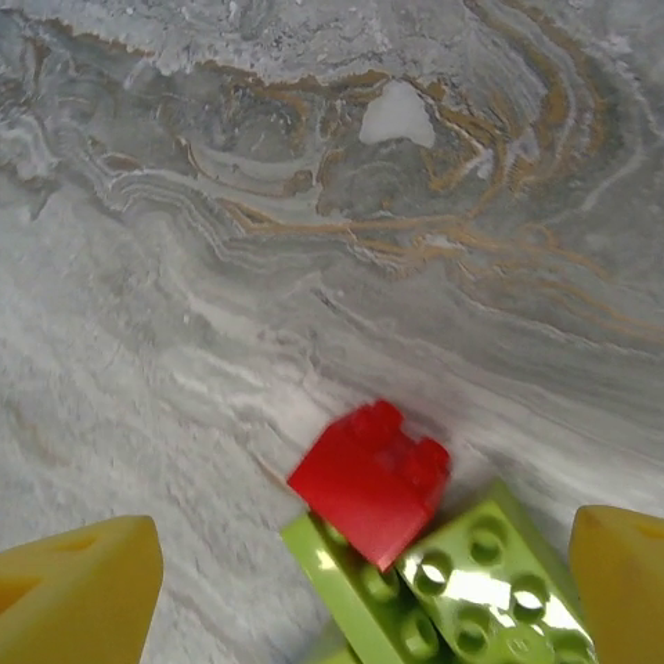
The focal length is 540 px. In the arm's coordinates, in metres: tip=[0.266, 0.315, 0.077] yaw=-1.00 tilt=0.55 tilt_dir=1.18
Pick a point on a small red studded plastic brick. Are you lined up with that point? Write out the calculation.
Small red studded plastic brick: at (374, 483)
Going straight down, the gripper lands at: (415, 482)
Offset right in the image ≈ -0.009 m
Offset up in the image ≈ 0.000 m
Image right, in the arm's axes = (cos(yaw), sin(yaw)) = (cos(-1.00), sin(-1.00)) = (0.540, -0.841)
Image up, in the arm's axes = (-sin(yaw), cos(yaw)) = (0.841, 0.540)
Move = offset right × image right + offset up × image up = -0.009 × (0.540, -0.841) + 0.000 × (0.841, 0.540) = (-0.005, 0.008) m
Goal = tip + move = (0.266, 0.315) + (-0.005, 0.008) = (0.261, 0.323) m
Length of the move = √((-0.005)² + 0.008²) = 0.009 m
Lined up (within 0.02 m)? 0.009 < 0.02, so yes
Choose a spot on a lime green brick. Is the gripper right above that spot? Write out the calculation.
Lime green brick: at (376, 614)
Going straight down, the gripper lands at: (415, 482)
Offset right in the image ≈ -0.009 m
Offset up in the image ≈ -0.032 m
Image right, in the arm's axes = (cos(yaw), sin(yaw)) = (cos(-1.00), sin(-1.00)) = (0.540, -0.841)
Image up, in the arm's axes = (-sin(yaw), cos(yaw)) = (0.841, 0.540)
Move = offset right × image right + offset up × image up = -0.009 × (0.540, -0.841) + (-0.032) × (0.841, 0.540) = (-0.032, -0.010) m
Goal = tip + move = (0.266, 0.315) + (-0.032, -0.010) = (0.234, 0.305) m
Length of the move = √((-0.032)² + (-0.010)²) = 0.034 m
Lined up (within 0.02 m)? 0.034 ≥ 0.02, so no
